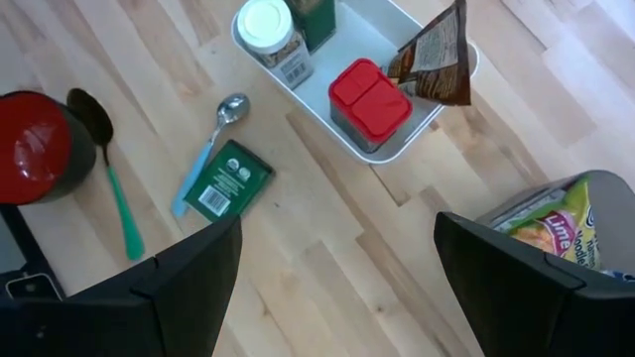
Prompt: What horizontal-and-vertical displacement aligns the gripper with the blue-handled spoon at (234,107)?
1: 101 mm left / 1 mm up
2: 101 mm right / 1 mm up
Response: 1

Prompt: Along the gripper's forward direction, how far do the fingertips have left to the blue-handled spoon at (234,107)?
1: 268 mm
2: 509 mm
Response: 1

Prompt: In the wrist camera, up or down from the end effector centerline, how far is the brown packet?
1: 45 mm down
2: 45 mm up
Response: 2

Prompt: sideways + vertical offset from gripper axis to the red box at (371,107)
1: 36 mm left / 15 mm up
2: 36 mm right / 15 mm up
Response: 2

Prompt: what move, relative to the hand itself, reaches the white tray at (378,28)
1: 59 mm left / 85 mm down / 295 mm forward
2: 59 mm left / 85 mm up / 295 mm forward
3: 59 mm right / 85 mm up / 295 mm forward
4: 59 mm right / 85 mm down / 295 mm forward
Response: 3

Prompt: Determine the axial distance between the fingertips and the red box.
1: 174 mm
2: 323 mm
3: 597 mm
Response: 1

